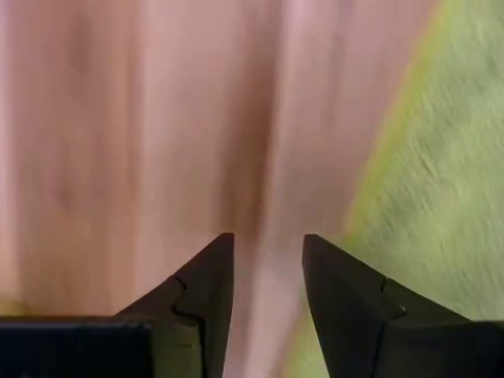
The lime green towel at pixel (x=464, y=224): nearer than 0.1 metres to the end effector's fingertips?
Yes.
